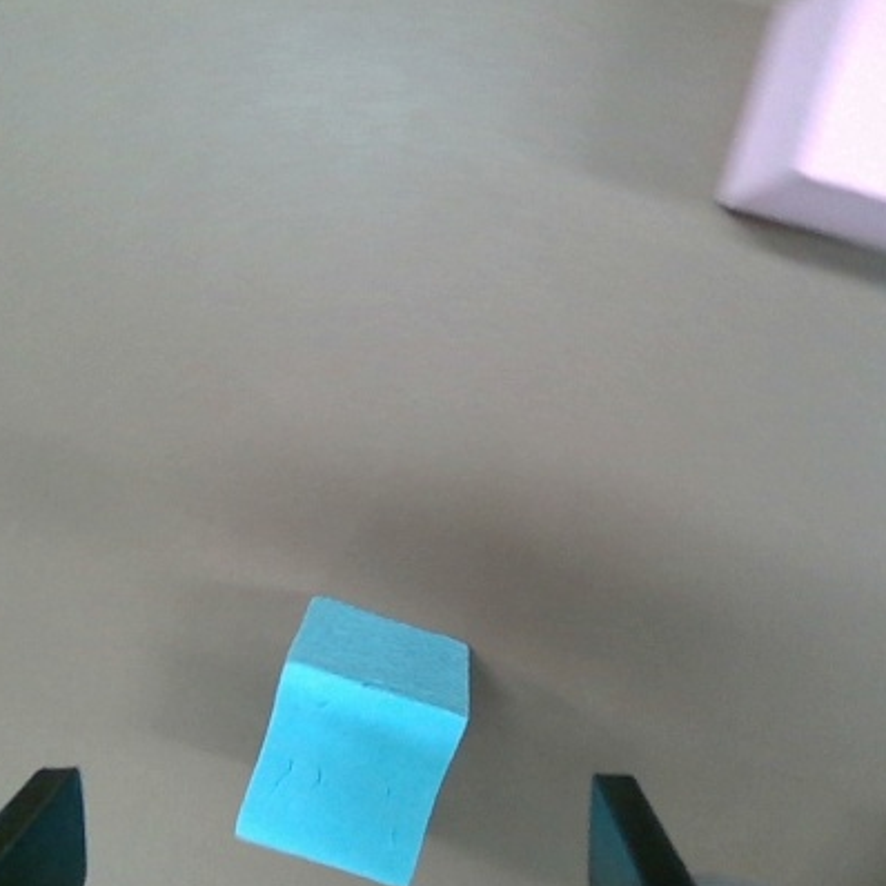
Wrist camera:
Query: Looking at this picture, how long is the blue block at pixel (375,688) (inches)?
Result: 3.2 inches
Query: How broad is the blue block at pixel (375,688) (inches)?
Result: 2.2 inches
